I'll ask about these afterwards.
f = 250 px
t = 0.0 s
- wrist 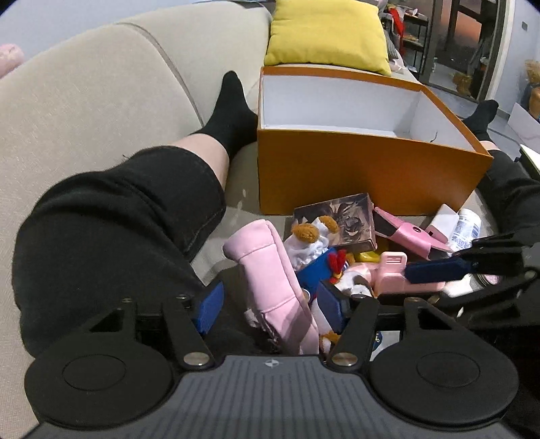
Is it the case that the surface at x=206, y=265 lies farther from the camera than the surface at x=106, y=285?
yes
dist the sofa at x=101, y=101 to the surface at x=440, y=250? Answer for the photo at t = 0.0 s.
A string stretched from the sofa at x=101, y=101 to the surface at x=440, y=250 would measure 41.7 cm.
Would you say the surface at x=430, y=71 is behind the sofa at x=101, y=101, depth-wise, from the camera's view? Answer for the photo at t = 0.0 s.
yes
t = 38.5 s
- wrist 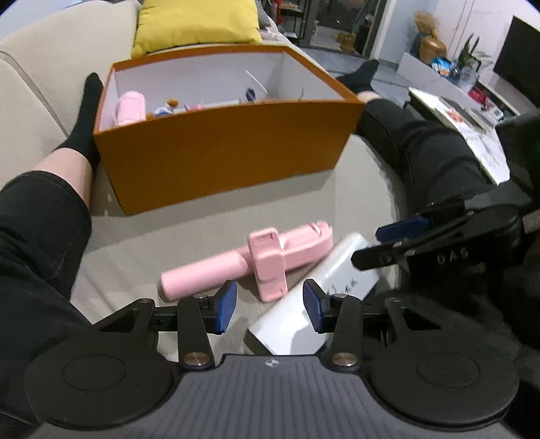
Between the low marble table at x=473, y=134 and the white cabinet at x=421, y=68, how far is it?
The segment joining the white cabinet at x=421, y=68 and the low marble table at x=473, y=134 has a length of 204.7 cm.
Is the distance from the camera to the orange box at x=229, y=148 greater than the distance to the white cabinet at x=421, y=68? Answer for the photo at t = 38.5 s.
no
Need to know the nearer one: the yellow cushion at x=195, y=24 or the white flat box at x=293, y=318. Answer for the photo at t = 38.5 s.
Of the yellow cushion at x=195, y=24 and the white flat box at x=293, y=318, the lower depth value goes to the white flat box.
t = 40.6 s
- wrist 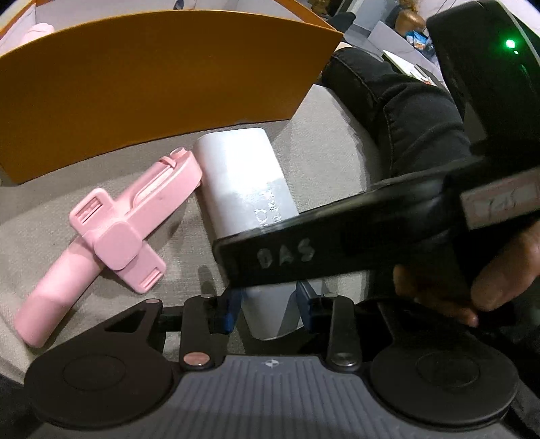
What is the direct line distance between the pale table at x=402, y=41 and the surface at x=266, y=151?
The vector from the pale table at x=402, y=41 to the surface at x=266, y=151 has a length of 265.2 cm.
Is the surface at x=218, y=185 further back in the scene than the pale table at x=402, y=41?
no
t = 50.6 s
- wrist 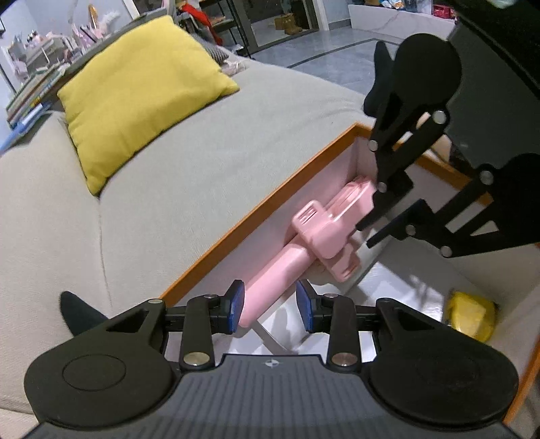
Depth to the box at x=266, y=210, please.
The camera is separated from the box at x=266, y=210 by 17.0 cm.
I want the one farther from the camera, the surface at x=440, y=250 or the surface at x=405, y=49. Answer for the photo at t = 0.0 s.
As for the surface at x=440, y=250 and the surface at x=405, y=49, the farther away is the surface at x=405, y=49.
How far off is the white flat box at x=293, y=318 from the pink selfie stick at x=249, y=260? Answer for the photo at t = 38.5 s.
The vector from the pink selfie stick at x=249, y=260 to the white flat box at x=293, y=318 has a length of 6.3 cm.
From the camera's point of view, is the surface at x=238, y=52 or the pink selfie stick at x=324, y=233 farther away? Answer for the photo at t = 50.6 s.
Of the pair the pink selfie stick at x=324, y=233 and the surface at x=238, y=52, the one farther out is the surface at x=238, y=52.
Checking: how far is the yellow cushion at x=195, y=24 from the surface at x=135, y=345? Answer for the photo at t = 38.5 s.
Between the yellow cushion at x=195, y=24 and the surface at x=135, y=345, the distance is 88.2 cm.
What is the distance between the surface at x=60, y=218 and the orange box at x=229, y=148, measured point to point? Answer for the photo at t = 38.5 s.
Measured point to point, the surface at x=60, y=218 and the orange box at x=229, y=148 are 18.0 cm apart.
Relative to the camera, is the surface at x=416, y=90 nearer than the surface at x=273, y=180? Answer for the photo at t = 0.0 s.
no
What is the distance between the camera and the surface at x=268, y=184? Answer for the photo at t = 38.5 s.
The surface at x=268, y=184 has a depth from the camera of 31.1 cm.
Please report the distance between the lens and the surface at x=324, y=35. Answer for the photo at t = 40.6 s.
Along the camera's viewing axis, the surface at x=324, y=35 is 16.6 cm out.
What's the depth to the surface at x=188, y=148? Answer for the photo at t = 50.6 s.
The camera depth at the surface at x=188, y=148 is 44.5 cm.
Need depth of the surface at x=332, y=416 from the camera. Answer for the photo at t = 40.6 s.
Along the camera's viewing axis, the surface at x=332, y=416 is 4.0 cm out.
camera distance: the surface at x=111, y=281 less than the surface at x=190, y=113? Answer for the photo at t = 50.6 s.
yes
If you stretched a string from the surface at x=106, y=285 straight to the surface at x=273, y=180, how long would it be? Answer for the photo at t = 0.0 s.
The estimated distance from the surface at x=273, y=180 to the surface at x=106, y=285 is 18.7 cm.
